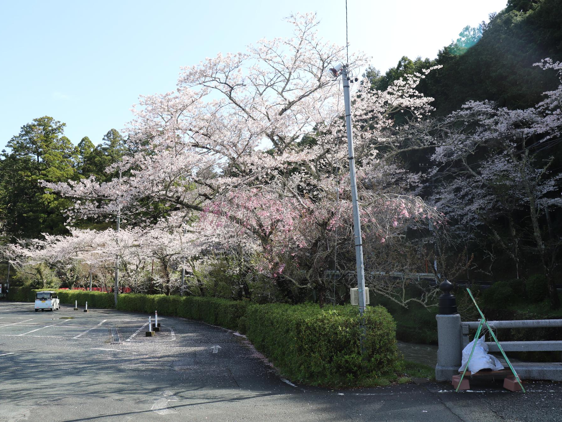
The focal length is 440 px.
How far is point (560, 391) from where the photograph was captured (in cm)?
721

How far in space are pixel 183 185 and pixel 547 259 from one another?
701 inches

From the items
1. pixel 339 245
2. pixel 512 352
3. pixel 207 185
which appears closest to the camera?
pixel 339 245

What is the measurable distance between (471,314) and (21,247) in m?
45.7

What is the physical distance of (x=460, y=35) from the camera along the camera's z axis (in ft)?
157

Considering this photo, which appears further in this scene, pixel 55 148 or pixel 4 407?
pixel 55 148

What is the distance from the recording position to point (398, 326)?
89.6 ft

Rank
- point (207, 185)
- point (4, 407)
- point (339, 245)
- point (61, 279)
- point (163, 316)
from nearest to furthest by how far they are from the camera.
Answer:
point (4, 407) → point (339, 245) → point (207, 185) → point (163, 316) → point (61, 279)

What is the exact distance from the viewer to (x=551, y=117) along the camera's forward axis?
66.2ft

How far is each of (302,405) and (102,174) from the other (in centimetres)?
5007

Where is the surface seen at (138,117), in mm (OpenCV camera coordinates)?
(-4736, -3097, 14719)

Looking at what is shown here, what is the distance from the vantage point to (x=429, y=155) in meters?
34.6

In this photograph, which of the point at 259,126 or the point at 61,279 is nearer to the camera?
the point at 259,126

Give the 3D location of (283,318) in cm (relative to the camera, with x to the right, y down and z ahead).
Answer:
(6, 253, 1048)

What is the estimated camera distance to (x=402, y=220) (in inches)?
535

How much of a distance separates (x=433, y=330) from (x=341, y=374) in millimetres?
18586

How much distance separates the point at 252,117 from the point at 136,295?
2312 cm

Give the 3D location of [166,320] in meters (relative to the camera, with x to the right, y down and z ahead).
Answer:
(-6.61, 6.29, 25.59)

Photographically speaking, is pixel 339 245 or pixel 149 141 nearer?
pixel 339 245

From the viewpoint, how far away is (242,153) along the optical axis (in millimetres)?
14224

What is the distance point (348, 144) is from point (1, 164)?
195 ft

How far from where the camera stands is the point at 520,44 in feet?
90.6

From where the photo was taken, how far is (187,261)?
2950cm
